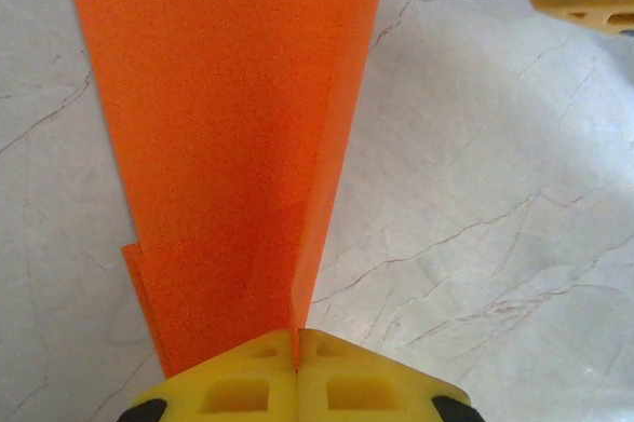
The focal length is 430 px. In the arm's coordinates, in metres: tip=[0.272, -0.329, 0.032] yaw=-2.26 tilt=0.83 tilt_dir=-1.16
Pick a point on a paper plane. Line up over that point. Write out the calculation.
Paper plane: pixel (234, 127)
Where the gripper would land: (272, 349)
Error right in the picture ≈ -0.012 m
Error up in the picture ≈ 0.056 m
Picture right, in the arm's axes = (cos(yaw), sin(yaw)) = (cos(-2.26), sin(-2.26)) = (-0.636, -0.772)
Picture up, in the arm's axes = (-sin(yaw), cos(yaw)) = (0.772, -0.636)
Move = error right × picture right + error up × picture up = -0.012 × (-0.636, -0.772) + 0.056 × (0.772, -0.636) = (0.051, -0.026) m
New position = tip + move = (0.272, -0.329) + (0.051, -0.026) = (0.323, -0.355) m
Length of the move = √(0.051² + (-0.026)²) = 0.057 m
Lined up before moving (within 0.02 m)? 0.057 ≥ 0.02, so no
